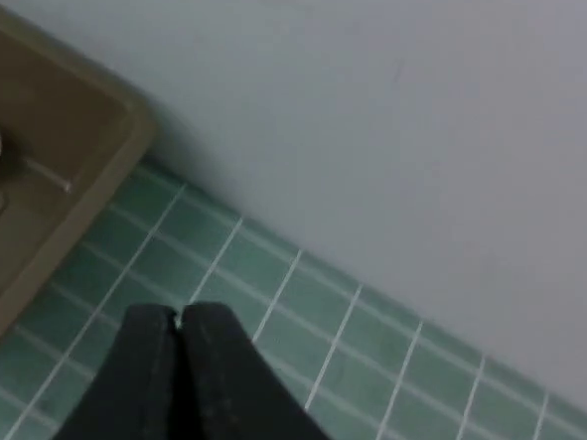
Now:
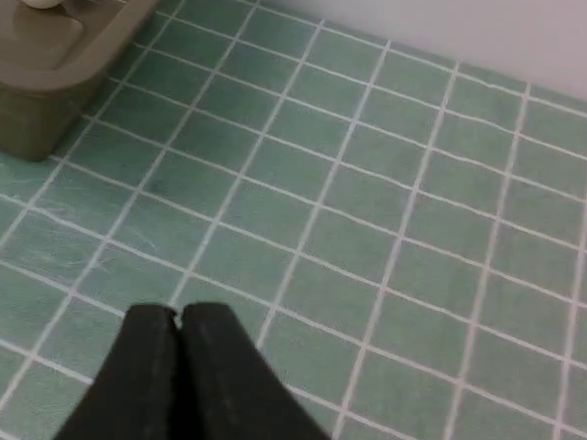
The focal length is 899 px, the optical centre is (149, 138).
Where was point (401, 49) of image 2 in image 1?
[310, 263]
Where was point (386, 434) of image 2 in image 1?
out of view
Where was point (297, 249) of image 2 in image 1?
out of view
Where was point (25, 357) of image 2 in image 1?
out of view
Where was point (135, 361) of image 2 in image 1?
on the gripper
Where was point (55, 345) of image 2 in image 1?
out of view
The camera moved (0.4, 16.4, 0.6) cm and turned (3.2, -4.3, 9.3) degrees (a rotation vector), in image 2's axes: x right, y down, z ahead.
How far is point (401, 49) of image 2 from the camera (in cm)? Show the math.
Match in image 1: (310, 263)
Lens distortion: small
Without the rotation = (310, 263) rotated by (-3.2, 4.3, -9.3) degrees = (405, 283)
Parallax in y = 283 - 49 = 234 px
Pixels from centre = 283 - 138 = 145 px
Depth = (focal length × move down - pixels from centre × move ahead) / parallax = (899 × 16.4 - 145 × 0.6) / 234 = (14743.6 - 87) / 234 = 14656.6 / 234 = 62.6 cm
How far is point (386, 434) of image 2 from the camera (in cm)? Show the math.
Match in image 1: out of view, so can't triangulate
Estimated depth ≈ 42.3 cm
